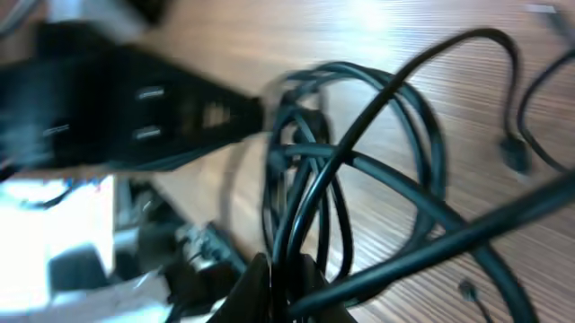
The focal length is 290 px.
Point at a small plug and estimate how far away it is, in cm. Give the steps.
Position in the image: (516, 155)
Opposite edges: (510, 136), (521, 173)
Size in the image = √((521 − 510)² + (173 − 136)²) = 39 px
Physical size ≈ 3.2 cm
Distance = focal length × physical size ÷ size in the image = 290 × 3.2 ÷ 39 = 23.8 cm
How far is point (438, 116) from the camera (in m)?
0.282
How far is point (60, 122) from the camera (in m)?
0.124
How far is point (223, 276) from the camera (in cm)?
50.0
